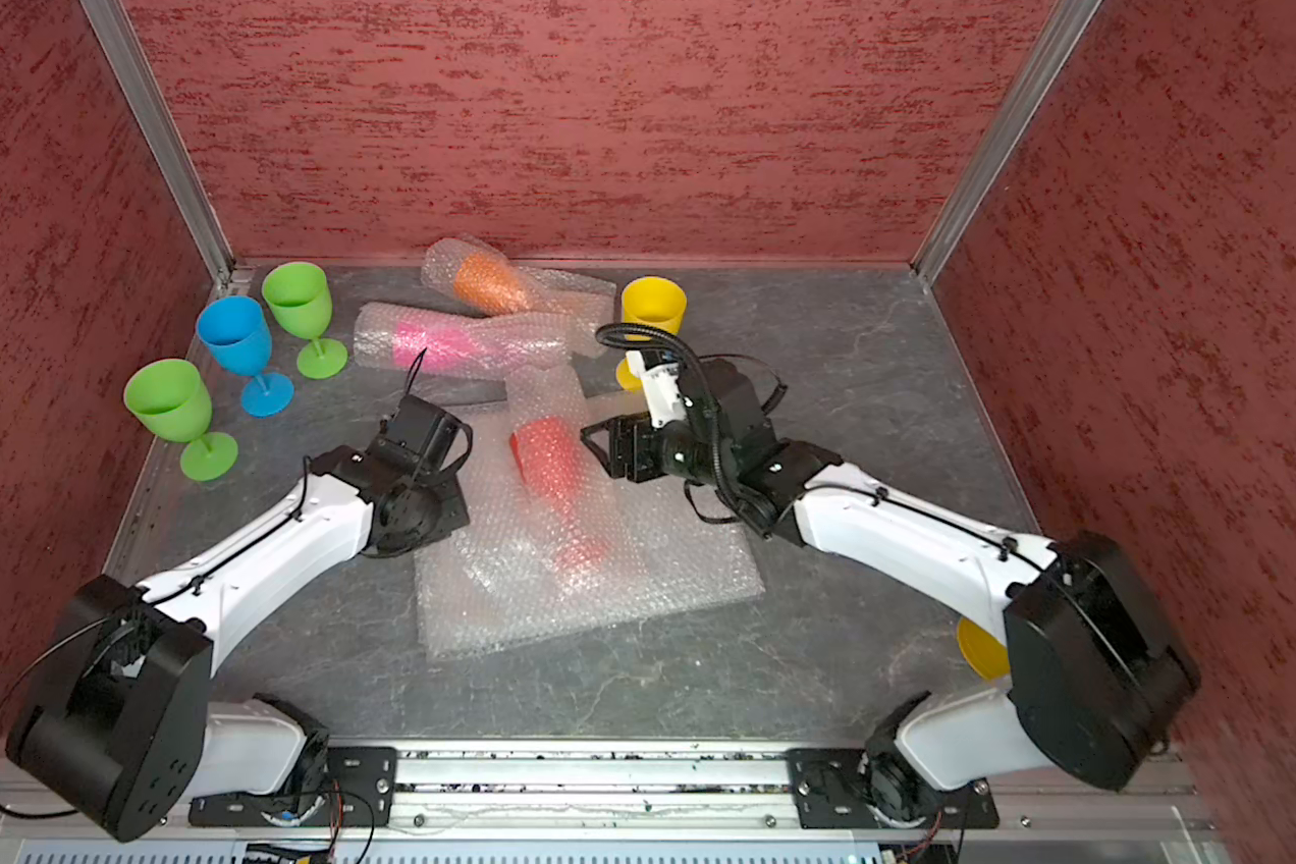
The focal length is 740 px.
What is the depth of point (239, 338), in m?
0.921
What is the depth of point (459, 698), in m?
0.813
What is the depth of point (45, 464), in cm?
83.4
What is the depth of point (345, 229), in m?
1.217
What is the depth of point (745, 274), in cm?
123.0
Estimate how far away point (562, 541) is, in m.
0.829
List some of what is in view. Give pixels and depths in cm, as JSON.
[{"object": "blue glass in bubble wrap", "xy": [229, 326], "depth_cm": 99.4}]
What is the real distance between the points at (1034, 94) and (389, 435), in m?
0.959
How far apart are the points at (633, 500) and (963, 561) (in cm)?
48.6
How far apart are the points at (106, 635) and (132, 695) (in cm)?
6.4
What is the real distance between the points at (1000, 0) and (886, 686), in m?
0.835
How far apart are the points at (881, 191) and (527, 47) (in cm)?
60.2
